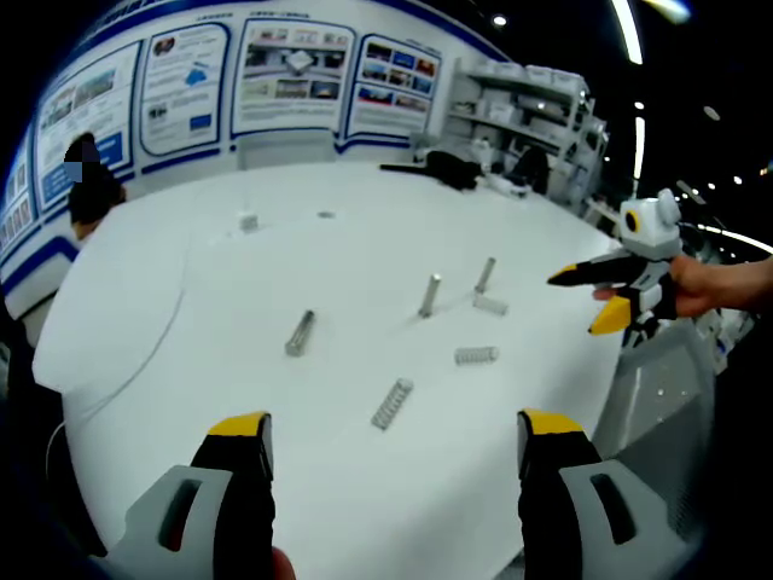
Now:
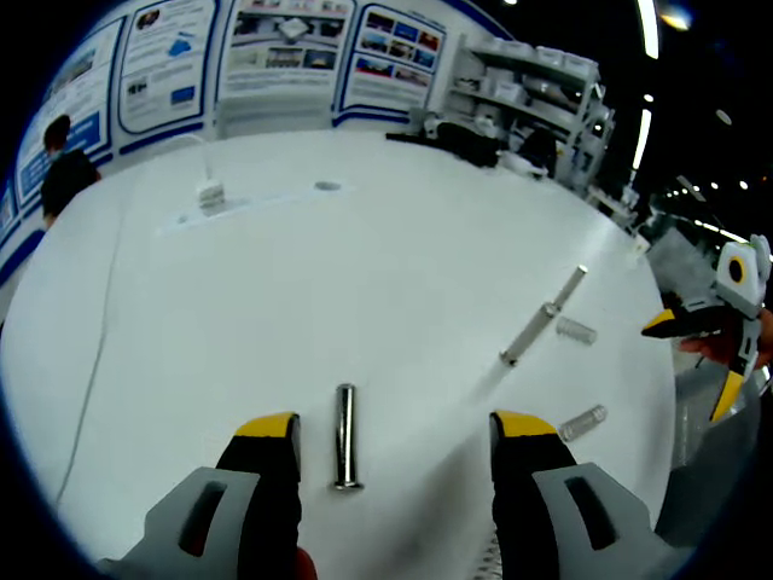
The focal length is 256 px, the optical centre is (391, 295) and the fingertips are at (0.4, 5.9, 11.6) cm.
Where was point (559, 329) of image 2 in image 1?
[476, 304]
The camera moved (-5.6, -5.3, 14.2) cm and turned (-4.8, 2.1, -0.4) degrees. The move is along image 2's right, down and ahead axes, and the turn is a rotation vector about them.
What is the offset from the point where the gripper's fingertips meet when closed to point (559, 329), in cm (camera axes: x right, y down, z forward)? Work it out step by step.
In image 1: (476, 304)
Lens distortion: too large to triangulate
Depth ≈ 21.6 cm
Right of the camera ≈ 17.0 cm
Down from the camera ≈ 3.4 cm
From the fingertips = (right, down, depth) - fingertips = (17.0, 3.4, 21.6) - (0.4, 5.9, 11.6) = (16.6, -2.5, 10.0) cm
Between the fingers? no
